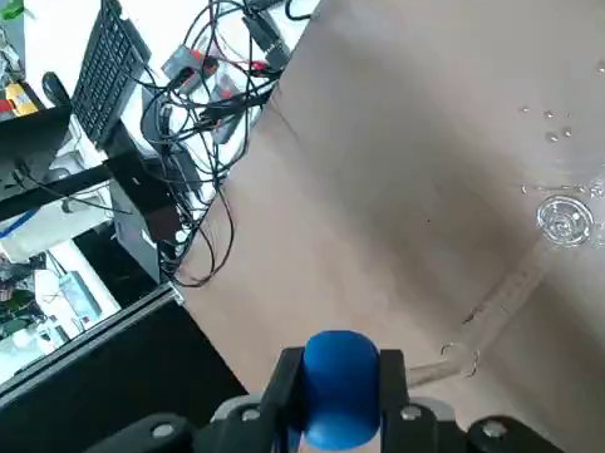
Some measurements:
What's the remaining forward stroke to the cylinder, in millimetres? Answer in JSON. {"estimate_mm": 375}
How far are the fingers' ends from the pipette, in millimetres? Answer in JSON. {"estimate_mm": 26}
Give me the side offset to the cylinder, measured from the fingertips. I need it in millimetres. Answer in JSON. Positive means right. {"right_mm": 217}
